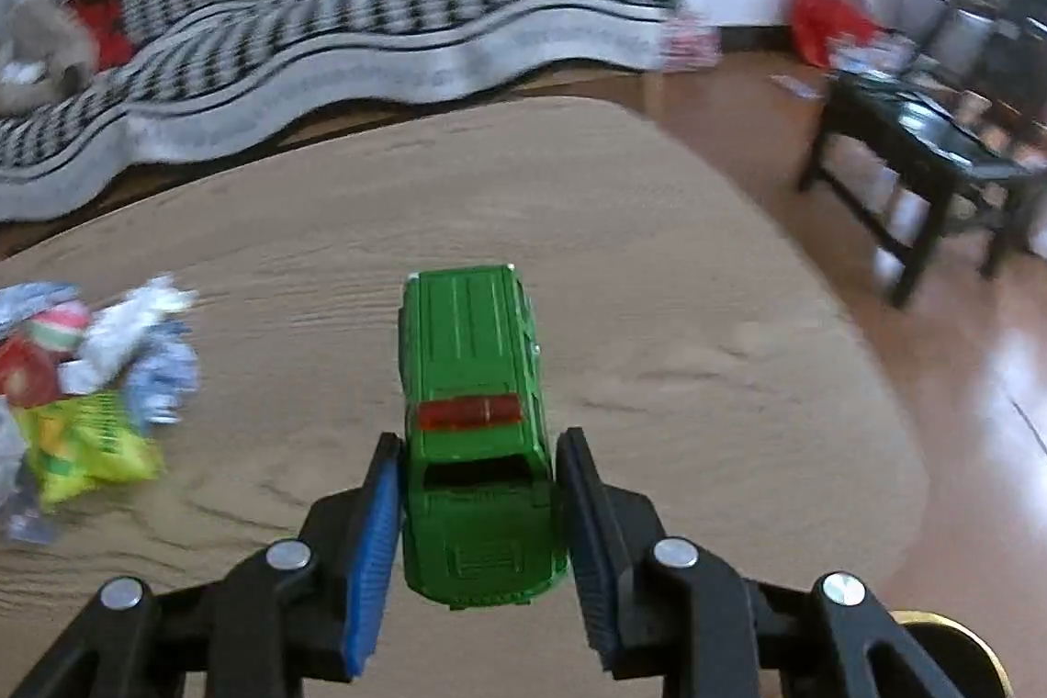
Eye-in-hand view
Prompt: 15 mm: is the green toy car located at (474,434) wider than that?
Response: Yes.

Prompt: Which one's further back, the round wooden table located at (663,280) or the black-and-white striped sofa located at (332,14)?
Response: The black-and-white striped sofa, I'd say.

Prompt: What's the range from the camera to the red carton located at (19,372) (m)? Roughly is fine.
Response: 0.28 m from the camera.

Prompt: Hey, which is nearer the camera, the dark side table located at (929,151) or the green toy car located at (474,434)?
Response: Should be the green toy car.

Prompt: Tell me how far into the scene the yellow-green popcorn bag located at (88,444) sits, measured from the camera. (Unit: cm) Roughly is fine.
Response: Roughly 24 cm from the viewpoint.

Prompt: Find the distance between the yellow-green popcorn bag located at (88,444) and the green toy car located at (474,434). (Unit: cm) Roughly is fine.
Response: I get 25 cm.

